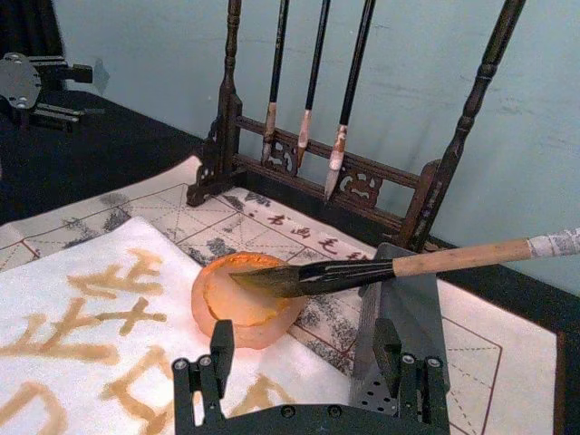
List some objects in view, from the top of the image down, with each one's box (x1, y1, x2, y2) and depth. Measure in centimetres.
dark wooden brush rack: [188, 0, 525, 252], 37.1 cm
large calligraphy brush: [324, 0, 375, 201], 34.7 cm
large calligraphy brush: [297, 0, 331, 168], 36.0 cm
large calligraphy brush: [261, 0, 289, 165], 37.4 cm
printed calligraphy mat: [0, 158, 556, 435], 28.5 cm
printed calligraphy mat: [0, 218, 348, 435], 26.6 cm
large calligraphy brush: [230, 227, 580, 298], 26.2 cm
orange ceramic bowl: [191, 252, 306, 349], 27.2 cm

